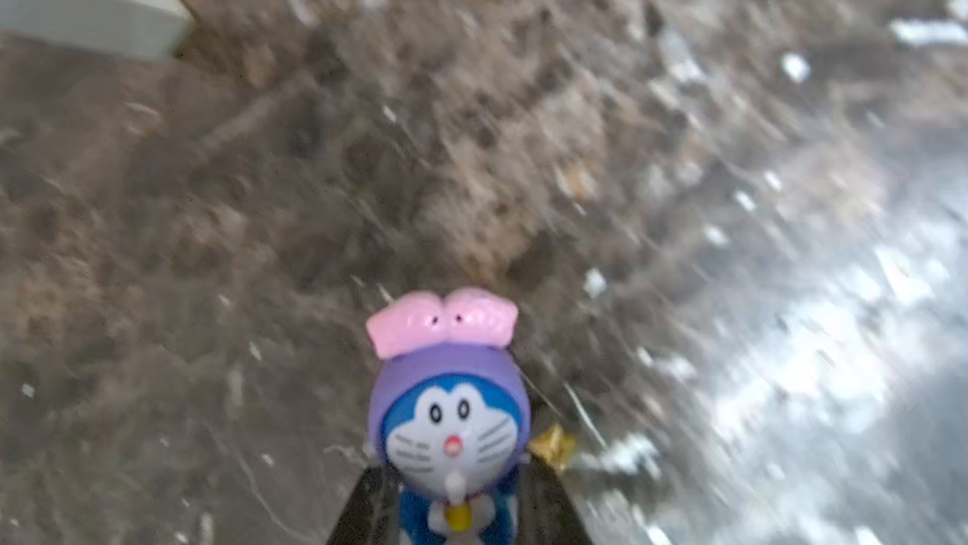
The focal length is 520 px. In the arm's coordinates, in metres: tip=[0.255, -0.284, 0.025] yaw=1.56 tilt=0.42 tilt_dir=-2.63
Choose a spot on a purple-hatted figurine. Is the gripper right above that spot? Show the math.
Purple-hatted figurine: at (449, 404)
Where the gripper would land: (457, 490)
Gap right in the image ≈ 0.000 m
Gap up in the image ≈ 0.019 m
Image right, in the arm's axes = (cos(yaw), sin(yaw)) = (cos(1.56), sin(1.56)) = (0.011, 1.000)
Image up, in the arm's axes = (-sin(yaw), cos(yaw)) = (-1.000, 0.011)
Move = gap right × image right + gap up × image up = 0.000 × (0.011, 1.000) + 0.019 × (-1.000, 0.011) = (-0.019, 0.000) m
Target = tip + move = (0.255, -0.284) + (-0.019, 0.000) = (0.236, -0.284) m
Length of the move = √((-0.019)² + 0.000²) = 0.019 m
Lined up (within 0.02 m)? 0.019 < 0.02, so yes
